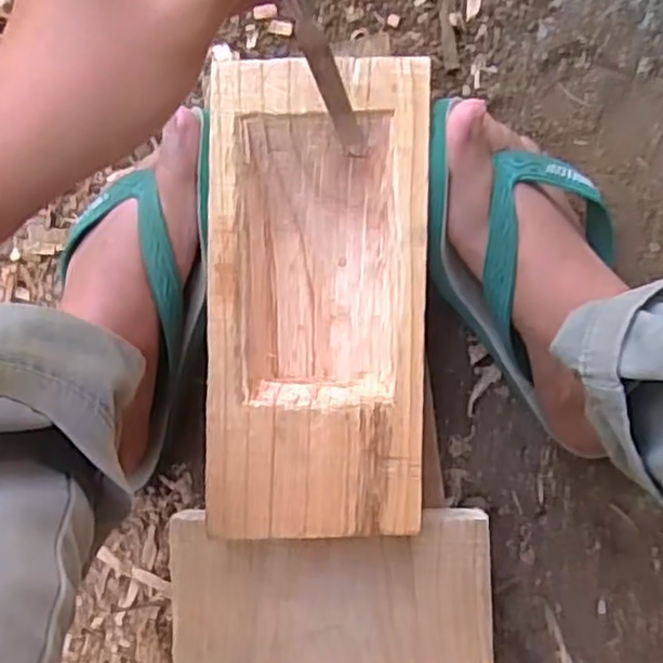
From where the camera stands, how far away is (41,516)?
0.269 m

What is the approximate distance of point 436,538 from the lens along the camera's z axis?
1.445 ft

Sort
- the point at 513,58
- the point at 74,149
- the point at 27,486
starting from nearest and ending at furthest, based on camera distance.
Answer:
the point at 74,149, the point at 27,486, the point at 513,58

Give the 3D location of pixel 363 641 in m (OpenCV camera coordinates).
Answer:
(0.019, 0.184, 0.443)

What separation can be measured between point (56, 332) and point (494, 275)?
0.771 ft

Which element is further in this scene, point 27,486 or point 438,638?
point 438,638

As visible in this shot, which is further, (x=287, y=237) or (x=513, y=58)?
(x=513, y=58)

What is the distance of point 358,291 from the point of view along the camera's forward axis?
17.28 inches

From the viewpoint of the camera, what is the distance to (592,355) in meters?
0.337

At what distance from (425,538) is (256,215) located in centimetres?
21.2

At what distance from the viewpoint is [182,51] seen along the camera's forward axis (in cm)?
24.5

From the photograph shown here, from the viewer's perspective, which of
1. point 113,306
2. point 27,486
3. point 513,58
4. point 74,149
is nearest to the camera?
point 74,149

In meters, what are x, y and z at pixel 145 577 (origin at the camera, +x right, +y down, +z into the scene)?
(-0.132, 0.174, 0.529)

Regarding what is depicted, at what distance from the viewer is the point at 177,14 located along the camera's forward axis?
23.8cm

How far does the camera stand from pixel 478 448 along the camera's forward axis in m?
0.514

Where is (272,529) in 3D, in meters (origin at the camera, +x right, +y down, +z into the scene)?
(-0.033, 0.108, 0.408)

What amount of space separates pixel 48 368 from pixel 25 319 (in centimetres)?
3.1

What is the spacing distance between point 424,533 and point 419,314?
5.29 inches

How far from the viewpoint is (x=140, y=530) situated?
0.522 metres

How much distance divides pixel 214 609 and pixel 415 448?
16.5cm

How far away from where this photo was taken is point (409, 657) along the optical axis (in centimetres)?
44.3

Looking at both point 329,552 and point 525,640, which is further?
point 525,640

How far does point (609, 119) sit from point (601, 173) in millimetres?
35
